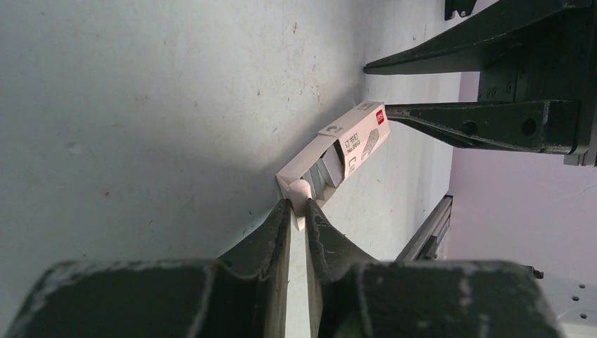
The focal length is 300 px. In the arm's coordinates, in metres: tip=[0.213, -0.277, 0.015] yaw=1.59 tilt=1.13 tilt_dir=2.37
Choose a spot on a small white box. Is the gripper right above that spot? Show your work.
Small white box: pixel (347, 141)
Going straight down, the gripper lands at: (279, 202)
Error right in the image ≈ 0.038 m
Error up in the image ≈ 0.029 m
Image right, in the arm's axes = (cos(yaw), sin(yaw)) = (cos(1.59), sin(1.59)) = (-0.019, 1.000)
Image up, in the arm's axes = (-sin(yaw), cos(yaw)) = (-1.000, -0.019)
Move = error right × image right + error up × image up = 0.038 × (-0.019, 1.000) + 0.029 × (-1.000, -0.019) = (-0.030, 0.037) m
New position = tip + move = (0.213, -0.277) + (-0.030, 0.037) = (0.183, -0.240) m
Length of the move = √((-0.030)² + 0.037²) = 0.048 m
Lined up (within 0.02 m)? 0.048 ≥ 0.02, so no
